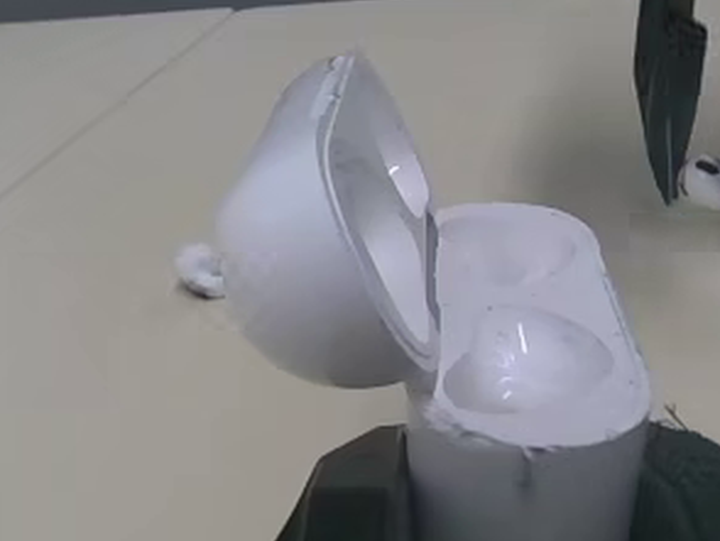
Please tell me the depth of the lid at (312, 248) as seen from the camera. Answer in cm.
Around 7.6 cm.

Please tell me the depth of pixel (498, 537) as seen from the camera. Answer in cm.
Around 7.6 cm.

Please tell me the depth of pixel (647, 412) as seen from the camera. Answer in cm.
Around 7.6 cm.

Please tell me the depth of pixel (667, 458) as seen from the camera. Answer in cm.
Around 7.9 cm.

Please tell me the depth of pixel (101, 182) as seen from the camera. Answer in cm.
Around 39.2 cm.

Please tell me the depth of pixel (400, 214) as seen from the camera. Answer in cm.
Around 9.1 cm.

